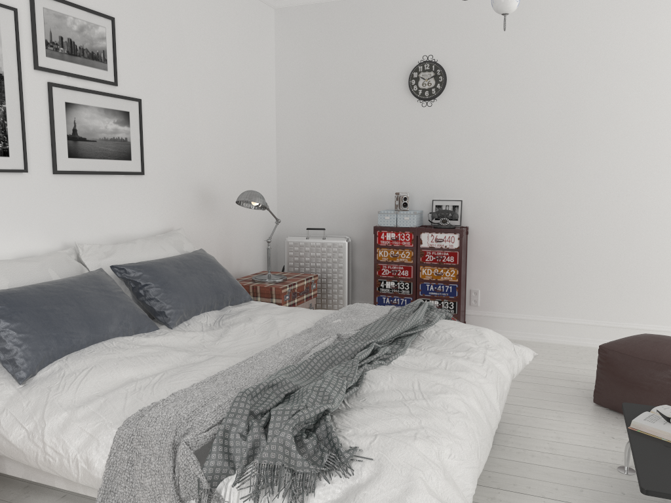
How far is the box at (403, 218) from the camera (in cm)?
497.3
